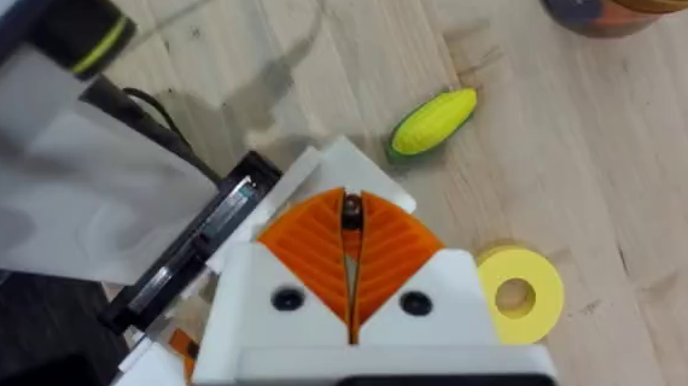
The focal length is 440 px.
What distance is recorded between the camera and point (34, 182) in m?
0.125

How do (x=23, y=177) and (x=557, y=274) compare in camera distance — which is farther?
(x=557, y=274)

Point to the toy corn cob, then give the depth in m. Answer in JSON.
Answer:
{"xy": [432, 122], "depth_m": 0.354}

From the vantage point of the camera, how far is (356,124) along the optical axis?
1.256ft

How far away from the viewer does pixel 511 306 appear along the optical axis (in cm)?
40.6

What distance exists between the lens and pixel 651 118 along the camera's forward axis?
0.397m

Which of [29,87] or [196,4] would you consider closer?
[29,87]

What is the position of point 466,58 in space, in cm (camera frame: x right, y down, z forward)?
(10.6, -11.7, 38.2)

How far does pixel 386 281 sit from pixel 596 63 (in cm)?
35.8

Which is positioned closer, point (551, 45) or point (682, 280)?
point (551, 45)

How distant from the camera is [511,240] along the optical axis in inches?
15.84

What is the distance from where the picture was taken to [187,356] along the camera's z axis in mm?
222

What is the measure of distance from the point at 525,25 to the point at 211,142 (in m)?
0.291

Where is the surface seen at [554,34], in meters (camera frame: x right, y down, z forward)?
(0.184, -0.139, 0.384)

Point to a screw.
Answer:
(351, 212)

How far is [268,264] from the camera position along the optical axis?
0.142 metres

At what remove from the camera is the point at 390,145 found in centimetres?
36.2

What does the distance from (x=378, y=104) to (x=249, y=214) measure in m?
0.217

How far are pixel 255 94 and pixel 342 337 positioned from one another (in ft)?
0.982
